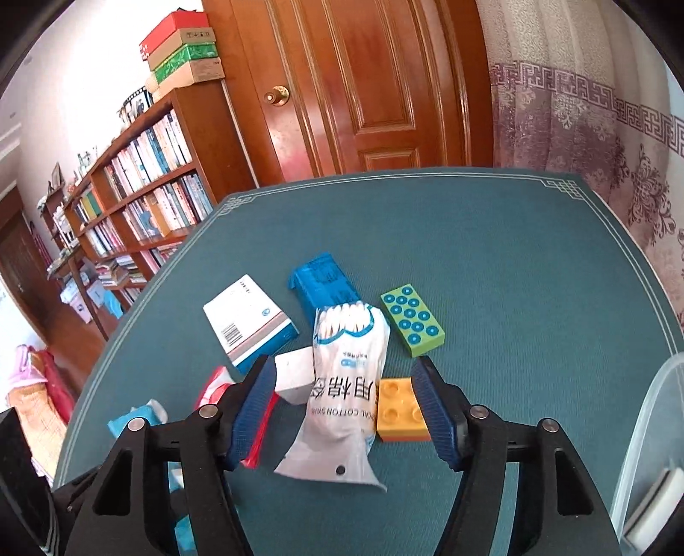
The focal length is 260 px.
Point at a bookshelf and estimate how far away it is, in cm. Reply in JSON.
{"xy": [141, 201], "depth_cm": 88.1}
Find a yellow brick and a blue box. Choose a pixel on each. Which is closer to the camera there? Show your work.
Yellow brick: at (400, 406), depth ≈ 13.0 cm
Blue box: at (321, 280), depth ≈ 24.1 cm
Comparison: 13.0 < 24.1
Closer: yellow brick
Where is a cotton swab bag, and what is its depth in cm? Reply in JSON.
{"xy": [342, 385], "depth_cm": 13.9}
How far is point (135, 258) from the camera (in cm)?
109.7
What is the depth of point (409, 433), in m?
0.129
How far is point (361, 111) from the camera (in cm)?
66.5
